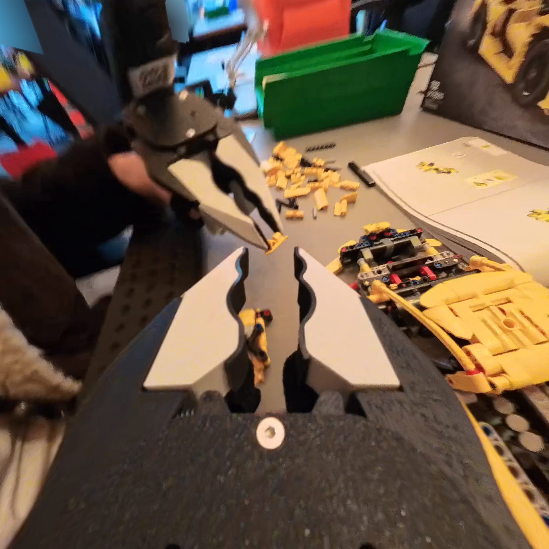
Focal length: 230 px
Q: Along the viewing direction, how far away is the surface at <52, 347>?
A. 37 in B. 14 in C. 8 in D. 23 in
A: C. 8 in
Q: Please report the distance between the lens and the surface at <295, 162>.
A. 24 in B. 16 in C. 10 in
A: B. 16 in
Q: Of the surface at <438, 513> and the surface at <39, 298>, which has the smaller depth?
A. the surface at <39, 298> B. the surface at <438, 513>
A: B. the surface at <438, 513>
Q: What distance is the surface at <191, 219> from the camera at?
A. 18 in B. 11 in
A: B. 11 in
